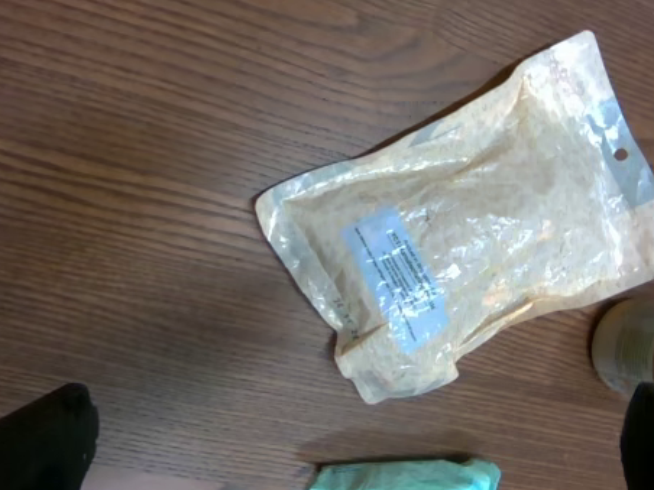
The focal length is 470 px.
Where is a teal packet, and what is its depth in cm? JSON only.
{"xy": [410, 483], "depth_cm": 27.4}
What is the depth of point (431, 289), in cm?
25.7
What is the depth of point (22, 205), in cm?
24.0
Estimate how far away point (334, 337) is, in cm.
28.0
